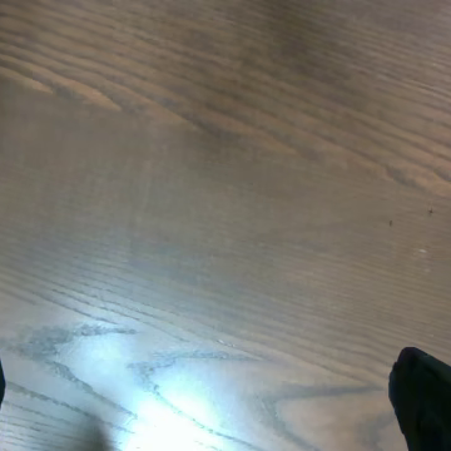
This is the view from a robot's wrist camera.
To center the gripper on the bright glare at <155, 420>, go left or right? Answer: Left.
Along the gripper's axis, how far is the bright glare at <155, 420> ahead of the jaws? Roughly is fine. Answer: Roughly 18 centimetres.
